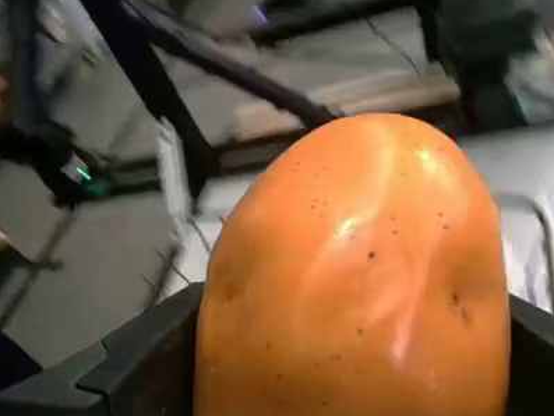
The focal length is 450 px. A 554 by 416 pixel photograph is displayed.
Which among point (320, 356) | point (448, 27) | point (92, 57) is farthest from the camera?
point (92, 57)

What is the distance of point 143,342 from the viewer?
7.3cm

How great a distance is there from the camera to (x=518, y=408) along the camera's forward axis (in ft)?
0.265

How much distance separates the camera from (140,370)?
6.8cm

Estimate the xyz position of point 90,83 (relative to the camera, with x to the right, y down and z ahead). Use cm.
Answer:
(-147.4, -98.4, 363.4)

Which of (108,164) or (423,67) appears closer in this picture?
(423,67)

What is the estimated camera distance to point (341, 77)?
2.224ft

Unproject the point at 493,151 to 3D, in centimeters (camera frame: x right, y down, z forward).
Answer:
(23.7, -6.2, 49.0)

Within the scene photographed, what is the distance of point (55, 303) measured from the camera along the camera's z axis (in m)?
2.040

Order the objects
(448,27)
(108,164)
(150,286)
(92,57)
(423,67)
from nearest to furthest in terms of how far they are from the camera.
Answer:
(448,27) → (150,286) → (423,67) → (108,164) → (92,57)

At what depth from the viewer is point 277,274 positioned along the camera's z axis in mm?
71

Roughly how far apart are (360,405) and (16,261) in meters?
2.750

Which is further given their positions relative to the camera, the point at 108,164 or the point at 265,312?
the point at 108,164

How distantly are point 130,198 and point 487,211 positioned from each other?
697mm

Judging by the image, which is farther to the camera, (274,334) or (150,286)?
(150,286)

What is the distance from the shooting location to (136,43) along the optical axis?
0.495m

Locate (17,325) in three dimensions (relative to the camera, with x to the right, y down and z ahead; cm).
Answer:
(-115.4, 52.5, 201.0)

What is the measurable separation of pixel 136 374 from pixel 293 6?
808 millimetres

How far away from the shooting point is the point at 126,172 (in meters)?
0.733

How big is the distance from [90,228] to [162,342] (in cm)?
251.4

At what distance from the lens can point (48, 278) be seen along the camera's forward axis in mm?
2193

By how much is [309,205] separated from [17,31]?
73.7 centimetres

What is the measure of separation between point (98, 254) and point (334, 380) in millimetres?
2306
